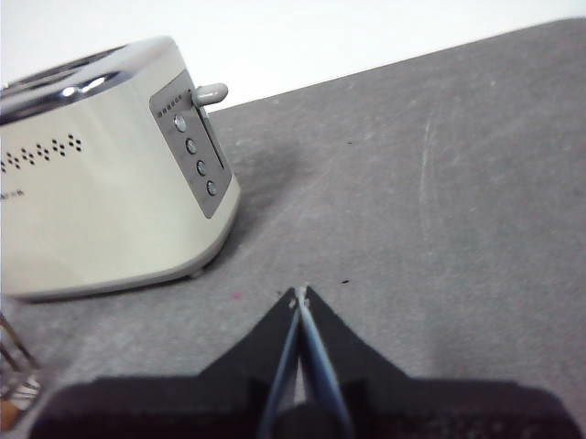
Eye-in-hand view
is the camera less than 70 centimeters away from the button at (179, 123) yes
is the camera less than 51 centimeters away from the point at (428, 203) yes
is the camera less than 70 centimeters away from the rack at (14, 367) yes
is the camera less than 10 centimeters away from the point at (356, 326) no
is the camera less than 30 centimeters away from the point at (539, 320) yes
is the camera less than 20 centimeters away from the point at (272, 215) no
